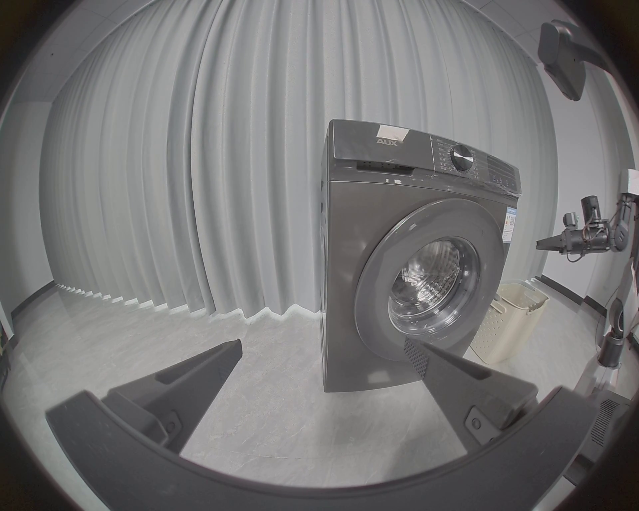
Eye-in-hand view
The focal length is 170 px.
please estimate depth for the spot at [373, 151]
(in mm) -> 284
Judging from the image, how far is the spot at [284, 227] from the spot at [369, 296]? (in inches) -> 24.9
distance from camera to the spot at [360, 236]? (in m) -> 0.348
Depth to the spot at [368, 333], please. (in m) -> 0.411
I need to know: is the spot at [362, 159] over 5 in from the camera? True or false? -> True.
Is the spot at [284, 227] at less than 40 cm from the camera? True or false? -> False.
